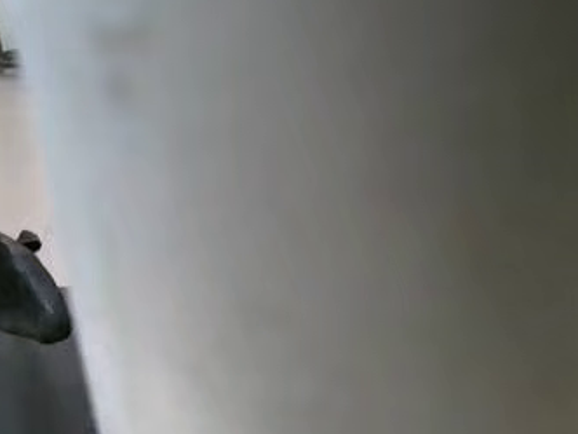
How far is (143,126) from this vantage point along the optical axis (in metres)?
0.05

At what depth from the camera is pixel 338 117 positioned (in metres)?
0.04

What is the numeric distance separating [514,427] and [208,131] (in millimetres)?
30

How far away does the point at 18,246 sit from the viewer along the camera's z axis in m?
0.26

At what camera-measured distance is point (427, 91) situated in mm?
41

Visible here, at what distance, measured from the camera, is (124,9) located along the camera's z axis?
43mm

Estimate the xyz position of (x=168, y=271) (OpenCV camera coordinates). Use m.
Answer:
(-0.009, 0.004, 0.050)

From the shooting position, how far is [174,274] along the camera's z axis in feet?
0.16

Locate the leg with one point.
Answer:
(416, 274)

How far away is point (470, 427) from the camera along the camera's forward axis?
0.164 ft

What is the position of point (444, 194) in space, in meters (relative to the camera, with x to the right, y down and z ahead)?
(0.010, -0.001, 0.044)

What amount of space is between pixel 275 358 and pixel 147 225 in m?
0.01

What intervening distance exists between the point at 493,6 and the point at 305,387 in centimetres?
2.8

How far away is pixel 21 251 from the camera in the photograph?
0.835 feet
